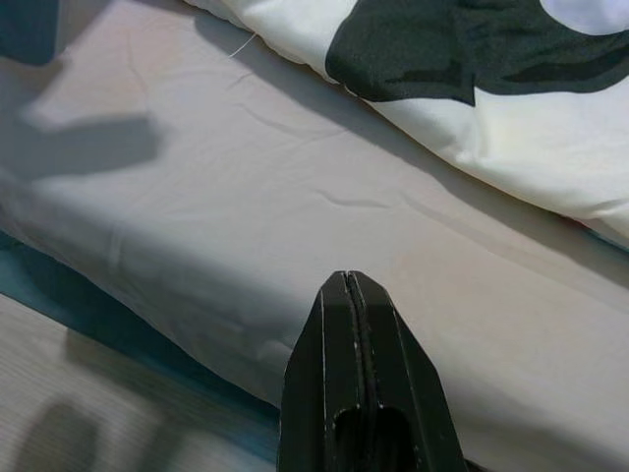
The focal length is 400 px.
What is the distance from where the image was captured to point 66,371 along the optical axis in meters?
0.54

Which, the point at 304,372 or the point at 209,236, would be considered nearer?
the point at 304,372

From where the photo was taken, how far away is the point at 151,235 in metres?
0.18

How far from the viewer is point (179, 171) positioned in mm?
183

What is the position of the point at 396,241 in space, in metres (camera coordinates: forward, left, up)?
(0.167, -0.033, -0.004)

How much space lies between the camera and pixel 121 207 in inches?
7.06

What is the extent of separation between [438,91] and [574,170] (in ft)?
0.19

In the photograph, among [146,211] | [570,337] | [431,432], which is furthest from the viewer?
[146,211]

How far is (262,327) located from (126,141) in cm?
11.0

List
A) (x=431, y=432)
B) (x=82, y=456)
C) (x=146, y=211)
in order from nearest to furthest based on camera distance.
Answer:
(x=431, y=432), (x=146, y=211), (x=82, y=456)

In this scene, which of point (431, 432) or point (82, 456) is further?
point (82, 456)

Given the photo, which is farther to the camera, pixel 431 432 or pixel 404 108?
pixel 404 108

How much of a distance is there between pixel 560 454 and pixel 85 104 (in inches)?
10.08

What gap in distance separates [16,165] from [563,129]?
23.9 centimetres

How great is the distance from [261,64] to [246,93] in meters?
0.02

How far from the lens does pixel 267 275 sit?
0.17 m

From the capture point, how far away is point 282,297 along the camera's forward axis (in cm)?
16.6

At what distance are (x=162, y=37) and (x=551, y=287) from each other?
0.22 meters

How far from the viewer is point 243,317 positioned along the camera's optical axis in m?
0.18

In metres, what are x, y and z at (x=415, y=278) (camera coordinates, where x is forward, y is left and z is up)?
(0.162, -0.040, -0.019)

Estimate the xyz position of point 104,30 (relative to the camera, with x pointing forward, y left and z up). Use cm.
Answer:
(21.5, 11.6, 10.9)

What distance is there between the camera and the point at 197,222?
0.17m

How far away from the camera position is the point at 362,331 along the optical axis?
0.08 m
